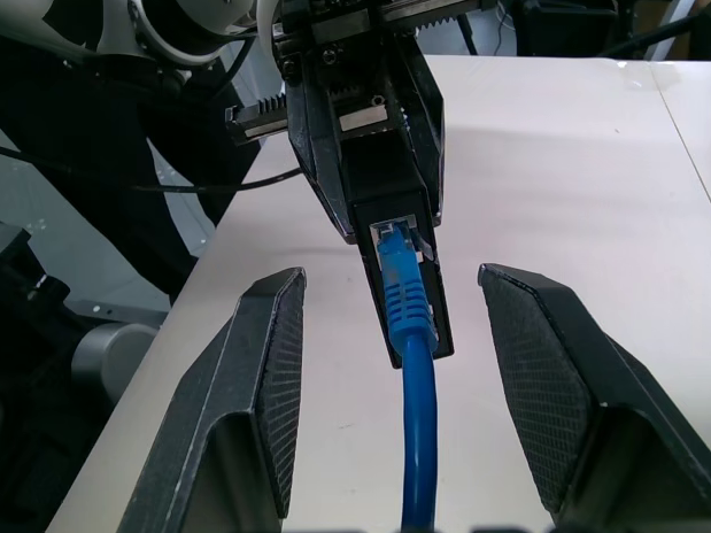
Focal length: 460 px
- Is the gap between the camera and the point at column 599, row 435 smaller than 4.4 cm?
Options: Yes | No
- No
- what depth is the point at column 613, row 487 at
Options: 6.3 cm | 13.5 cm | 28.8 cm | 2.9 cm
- 6.3 cm
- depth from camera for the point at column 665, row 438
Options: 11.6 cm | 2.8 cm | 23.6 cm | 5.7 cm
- 5.7 cm
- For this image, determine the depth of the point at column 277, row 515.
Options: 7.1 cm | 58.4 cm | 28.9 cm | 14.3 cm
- 7.1 cm
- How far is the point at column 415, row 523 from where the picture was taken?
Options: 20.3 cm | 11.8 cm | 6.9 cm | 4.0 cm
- 6.9 cm
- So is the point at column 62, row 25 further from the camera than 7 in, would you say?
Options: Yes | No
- Yes
